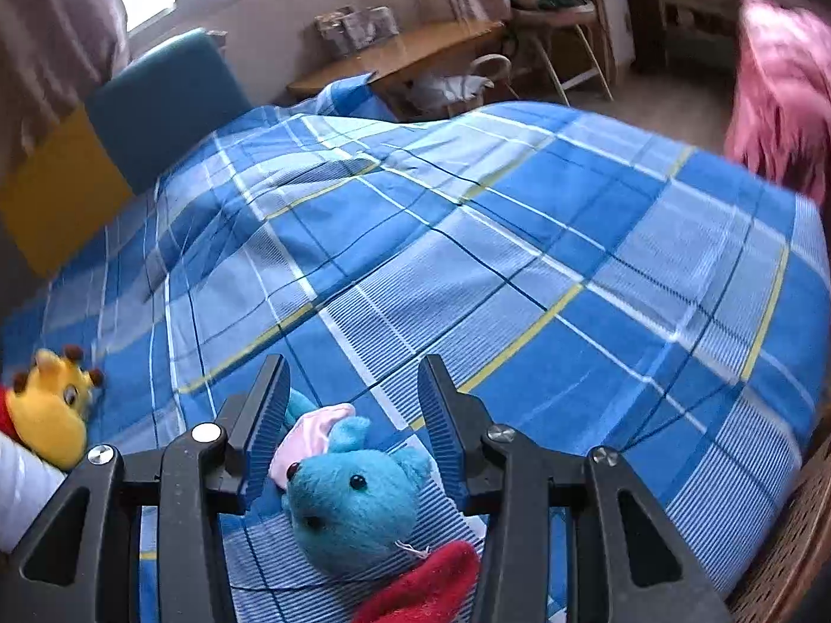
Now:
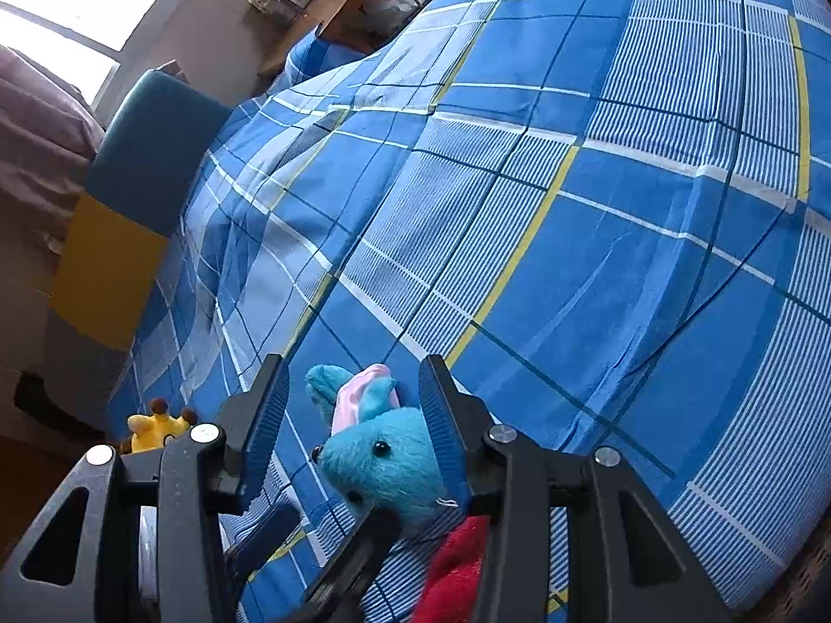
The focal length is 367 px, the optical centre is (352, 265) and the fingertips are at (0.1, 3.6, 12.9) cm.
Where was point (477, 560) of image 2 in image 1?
[424, 603]
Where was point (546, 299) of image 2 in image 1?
[524, 396]
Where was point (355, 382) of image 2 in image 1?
[323, 414]
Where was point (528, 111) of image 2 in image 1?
[549, 240]
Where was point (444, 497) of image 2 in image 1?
[403, 538]
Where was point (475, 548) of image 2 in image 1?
[428, 590]
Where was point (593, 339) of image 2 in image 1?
[556, 438]
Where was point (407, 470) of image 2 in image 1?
[381, 507]
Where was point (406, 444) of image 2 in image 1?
[383, 483]
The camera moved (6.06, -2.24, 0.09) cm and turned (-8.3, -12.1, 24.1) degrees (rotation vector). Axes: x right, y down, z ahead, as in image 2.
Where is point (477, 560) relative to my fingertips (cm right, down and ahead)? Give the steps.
Match in image 1: (424, 603)
Lens distortion: too large to triangulate
Depth by eye ≈ 11.7 cm
Right of the camera ≈ 5.6 cm
Down from the camera ≈ 13.2 cm
Offset = (right, down, depth) - fingertips = (5.6, 13.2, 11.7) - (0.1, 3.6, 12.9) = (5.5, 9.6, -1.2) cm
Is that point where the fingertips would close? no
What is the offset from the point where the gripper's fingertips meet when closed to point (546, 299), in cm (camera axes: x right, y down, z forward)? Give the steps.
Match in image 1: (524, 396)
Lens distortion: too large to triangulate
Depth by eye ≈ 17.8 cm
Right of the camera ≈ 10.5 cm
Down from the camera ≈ 1.8 cm
Offset = (right, down, depth) - fingertips = (10.5, 1.8, 17.8) - (0.1, 3.6, 12.9) = (10.4, -1.8, 4.9) cm
Is that point where the fingertips would close? no
